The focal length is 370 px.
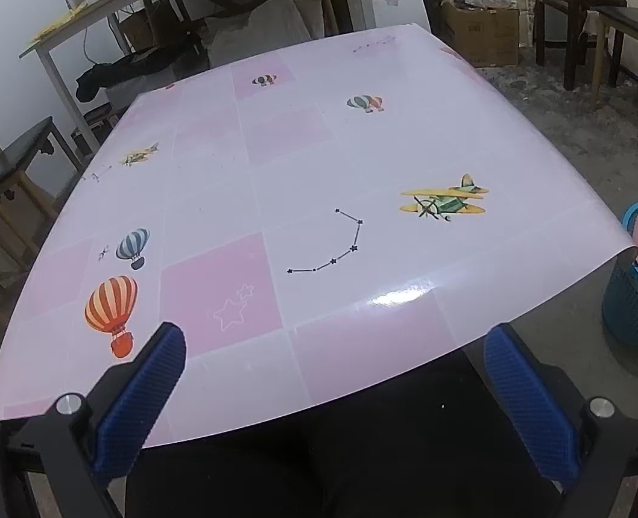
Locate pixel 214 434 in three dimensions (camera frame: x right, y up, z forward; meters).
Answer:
(-0.063, -0.107, 0.200)

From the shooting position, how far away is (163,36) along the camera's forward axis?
4.847 ft

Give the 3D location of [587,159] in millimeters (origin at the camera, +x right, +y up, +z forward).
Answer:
(802, 279, 866)

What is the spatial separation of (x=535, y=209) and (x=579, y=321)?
0.54 meters

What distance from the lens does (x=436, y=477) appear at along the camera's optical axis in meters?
0.17

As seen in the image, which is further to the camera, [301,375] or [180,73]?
[180,73]

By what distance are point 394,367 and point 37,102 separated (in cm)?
186.5

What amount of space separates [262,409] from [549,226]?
0.23 meters

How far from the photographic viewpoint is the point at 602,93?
1.05m

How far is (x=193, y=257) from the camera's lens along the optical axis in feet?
0.97

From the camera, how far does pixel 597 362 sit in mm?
544

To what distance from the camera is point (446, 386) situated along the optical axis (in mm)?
207

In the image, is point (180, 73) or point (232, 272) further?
point (180, 73)

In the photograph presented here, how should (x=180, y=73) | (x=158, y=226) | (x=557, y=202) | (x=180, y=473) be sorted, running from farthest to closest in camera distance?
(x=180, y=73), (x=158, y=226), (x=557, y=202), (x=180, y=473)

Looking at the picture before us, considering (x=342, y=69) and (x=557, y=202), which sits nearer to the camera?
(x=557, y=202)

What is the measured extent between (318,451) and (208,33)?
1.59m

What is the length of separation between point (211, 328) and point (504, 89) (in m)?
1.41

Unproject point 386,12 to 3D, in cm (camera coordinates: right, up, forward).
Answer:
(31.2, 114.1, 142.3)

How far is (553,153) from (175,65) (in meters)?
1.25

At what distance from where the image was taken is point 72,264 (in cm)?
33.4

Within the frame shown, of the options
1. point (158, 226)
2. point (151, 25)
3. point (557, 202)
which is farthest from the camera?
point (151, 25)

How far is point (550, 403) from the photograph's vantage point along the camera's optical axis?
0.07 metres

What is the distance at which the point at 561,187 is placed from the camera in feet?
0.83
